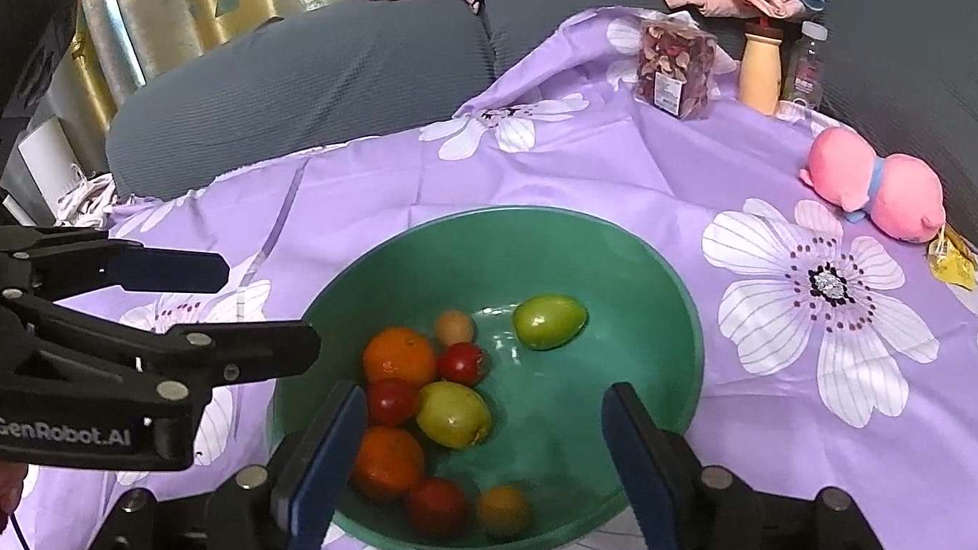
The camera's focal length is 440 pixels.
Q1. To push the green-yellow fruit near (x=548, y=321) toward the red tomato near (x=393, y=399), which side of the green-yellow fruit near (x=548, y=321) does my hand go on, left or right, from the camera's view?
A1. right

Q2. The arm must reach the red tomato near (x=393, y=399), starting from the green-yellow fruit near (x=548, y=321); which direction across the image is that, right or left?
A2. left

